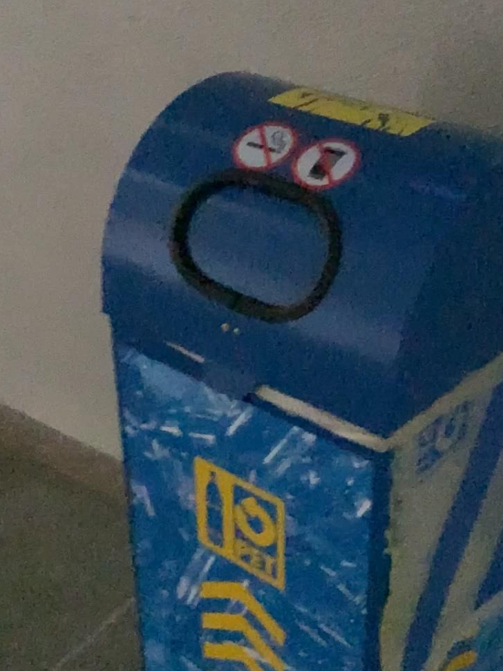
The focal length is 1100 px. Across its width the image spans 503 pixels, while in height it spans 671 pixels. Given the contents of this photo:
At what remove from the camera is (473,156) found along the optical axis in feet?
3.36

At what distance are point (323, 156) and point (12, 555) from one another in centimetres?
136

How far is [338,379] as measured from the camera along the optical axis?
102cm

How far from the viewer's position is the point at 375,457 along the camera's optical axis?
1039 millimetres

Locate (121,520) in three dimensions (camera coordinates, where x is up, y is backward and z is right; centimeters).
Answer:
(-37, -224, -26)

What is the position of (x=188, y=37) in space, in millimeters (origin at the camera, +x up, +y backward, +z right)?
(459, -1688, -97)

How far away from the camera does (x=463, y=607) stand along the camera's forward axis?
1.37 meters

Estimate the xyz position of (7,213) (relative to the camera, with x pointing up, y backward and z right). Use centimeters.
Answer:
(24, -217, -48)

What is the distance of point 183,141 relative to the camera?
3.74ft

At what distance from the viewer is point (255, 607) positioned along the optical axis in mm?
1274

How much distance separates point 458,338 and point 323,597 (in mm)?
319

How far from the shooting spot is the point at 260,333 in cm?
107

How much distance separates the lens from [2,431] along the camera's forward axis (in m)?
2.48

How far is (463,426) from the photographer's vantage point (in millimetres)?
1162
